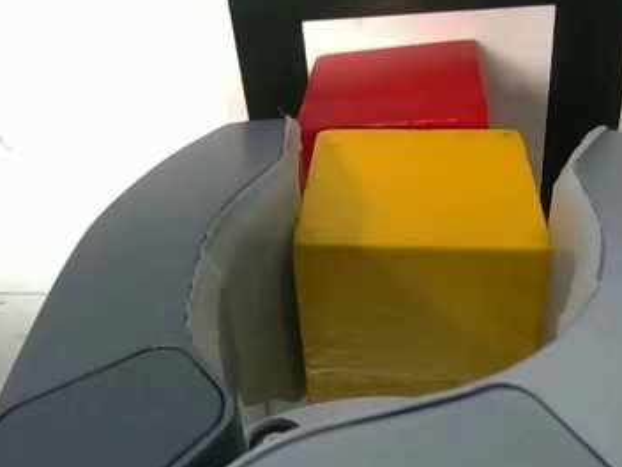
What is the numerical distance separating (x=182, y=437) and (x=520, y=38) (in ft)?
0.443

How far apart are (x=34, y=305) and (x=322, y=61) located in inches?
5.64

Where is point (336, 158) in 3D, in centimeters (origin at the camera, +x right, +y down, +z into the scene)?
(0.5, -1.4, 12.5)

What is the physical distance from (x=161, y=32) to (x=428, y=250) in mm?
107

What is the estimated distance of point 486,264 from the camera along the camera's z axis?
105 millimetres

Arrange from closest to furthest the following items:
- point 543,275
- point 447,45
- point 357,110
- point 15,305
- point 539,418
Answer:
1. point 539,418
2. point 543,275
3. point 357,110
4. point 447,45
5. point 15,305

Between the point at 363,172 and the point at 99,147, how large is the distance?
0.108 metres

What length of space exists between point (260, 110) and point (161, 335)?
0.119m

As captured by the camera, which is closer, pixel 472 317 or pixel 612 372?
pixel 612 372

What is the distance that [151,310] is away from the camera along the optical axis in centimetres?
8.0

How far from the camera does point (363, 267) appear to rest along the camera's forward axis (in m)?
0.108

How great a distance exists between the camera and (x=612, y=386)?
0.063 meters

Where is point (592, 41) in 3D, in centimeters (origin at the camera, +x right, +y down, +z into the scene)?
(6.8, -4.6, 16.4)

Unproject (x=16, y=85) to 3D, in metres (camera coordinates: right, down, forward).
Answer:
(-0.084, -0.042, 0.192)

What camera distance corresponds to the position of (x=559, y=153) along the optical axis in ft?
0.601

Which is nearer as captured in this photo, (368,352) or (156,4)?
(368,352)

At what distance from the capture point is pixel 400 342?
11.4cm

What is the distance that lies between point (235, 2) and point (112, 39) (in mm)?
36

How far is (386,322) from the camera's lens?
11.3 cm

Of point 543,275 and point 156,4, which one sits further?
point 156,4

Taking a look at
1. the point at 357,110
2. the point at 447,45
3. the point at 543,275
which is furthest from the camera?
the point at 447,45

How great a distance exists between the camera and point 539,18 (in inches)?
6.40

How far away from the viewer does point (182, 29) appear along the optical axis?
6.90 inches
